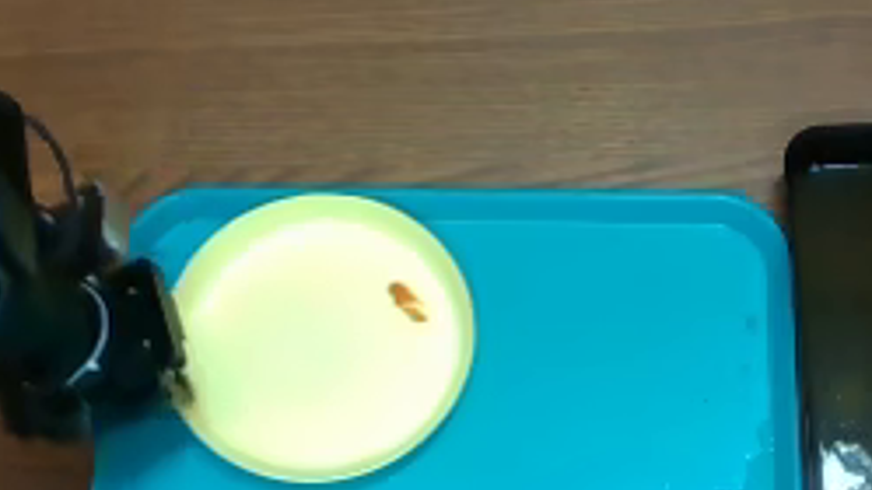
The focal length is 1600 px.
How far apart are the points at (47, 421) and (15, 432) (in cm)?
1.9
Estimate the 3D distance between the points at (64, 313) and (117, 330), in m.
0.05
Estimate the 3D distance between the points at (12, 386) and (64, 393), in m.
0.04
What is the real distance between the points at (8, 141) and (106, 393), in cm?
13.6
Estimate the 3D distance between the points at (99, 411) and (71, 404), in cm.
1.5
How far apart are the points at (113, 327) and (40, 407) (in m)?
0.06
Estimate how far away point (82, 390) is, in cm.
81.7
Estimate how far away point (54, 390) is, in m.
0.81
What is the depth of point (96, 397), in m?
0.82
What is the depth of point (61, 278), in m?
0.79
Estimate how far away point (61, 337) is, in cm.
77.9
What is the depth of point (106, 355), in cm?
81.3
